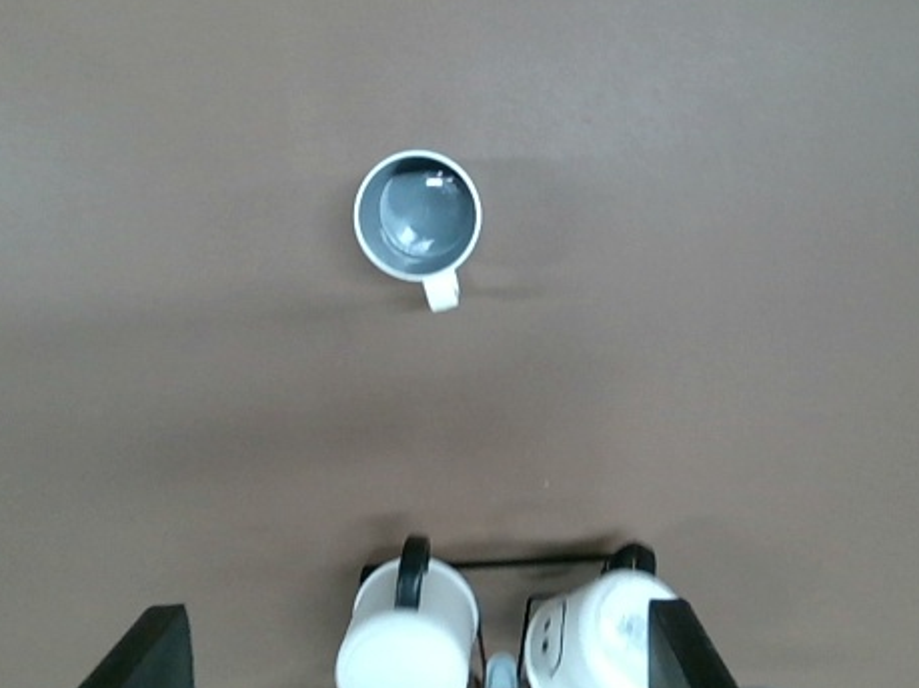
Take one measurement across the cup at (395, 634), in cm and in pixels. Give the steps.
Physical span ≈ 8.0 cm
Edge pixels: (353, 621), (469, 658)
Span in the image = √((469 − 353)² + (658 − 621)²) = 122 px
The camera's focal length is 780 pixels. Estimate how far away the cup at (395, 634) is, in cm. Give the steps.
Distance = focal length × physical span ÷ span in the image = 780 × 8.0 ÷ 122 = 51.1 cm
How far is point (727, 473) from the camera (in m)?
0.629
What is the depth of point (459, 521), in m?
0.645
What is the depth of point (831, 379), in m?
0.612
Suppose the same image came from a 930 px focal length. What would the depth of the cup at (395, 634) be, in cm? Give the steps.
Distance = focal length × physical span ÷ span in the image = 930 × 8.0 ÷ 122 = 61.0 cm
